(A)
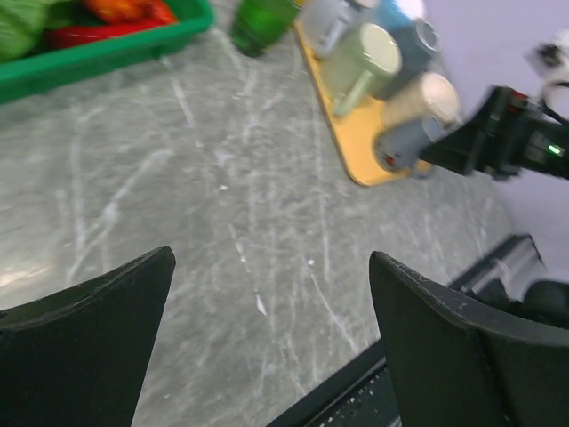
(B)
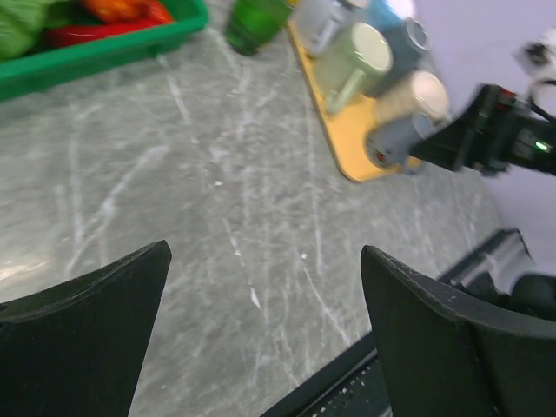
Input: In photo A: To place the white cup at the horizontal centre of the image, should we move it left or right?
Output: left
